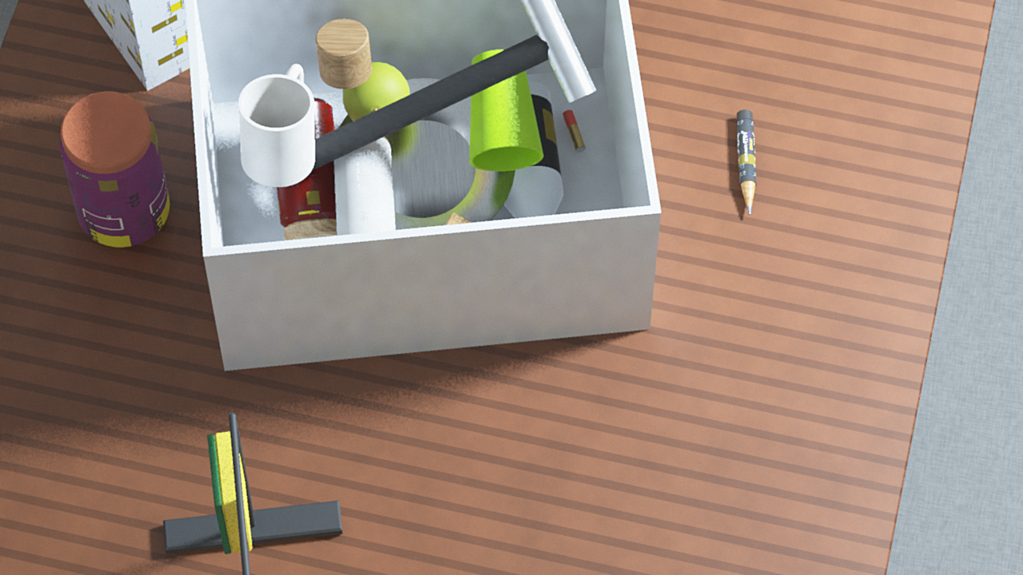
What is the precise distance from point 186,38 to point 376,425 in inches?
17.27

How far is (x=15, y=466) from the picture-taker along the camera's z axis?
2.703 meters

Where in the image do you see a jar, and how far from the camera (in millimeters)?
[114,169], 2689 millimeters

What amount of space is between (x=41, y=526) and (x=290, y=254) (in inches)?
13.97

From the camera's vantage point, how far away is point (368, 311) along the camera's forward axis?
8.793 ft

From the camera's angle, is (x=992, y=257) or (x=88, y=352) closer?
(x=88, y=352)

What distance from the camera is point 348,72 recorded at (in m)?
2.734

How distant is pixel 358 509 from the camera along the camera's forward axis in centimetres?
268.4

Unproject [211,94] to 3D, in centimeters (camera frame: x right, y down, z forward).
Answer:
(-29.2, -18.8, 287.1)

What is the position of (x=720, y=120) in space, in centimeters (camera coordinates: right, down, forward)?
(20.4, -16.3, 288.2)

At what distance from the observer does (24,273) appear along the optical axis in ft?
9.185

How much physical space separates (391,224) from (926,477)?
1163 millimetres

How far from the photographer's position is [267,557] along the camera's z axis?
2.661 metres

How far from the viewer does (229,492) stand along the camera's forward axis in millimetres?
2449

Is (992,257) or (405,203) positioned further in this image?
(992,257)

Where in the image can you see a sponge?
[226, 492]

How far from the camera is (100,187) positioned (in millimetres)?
2708

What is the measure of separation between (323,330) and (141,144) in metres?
0.237
